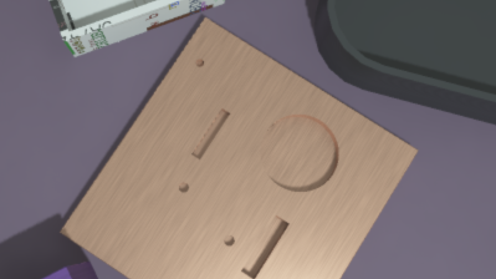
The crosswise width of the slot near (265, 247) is 1 centimeter.
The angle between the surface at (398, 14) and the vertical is 90°.
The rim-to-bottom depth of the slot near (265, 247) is 1 centimeter.
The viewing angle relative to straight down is 11°.
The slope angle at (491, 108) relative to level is 90°.
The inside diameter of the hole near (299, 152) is 5 centimeters.
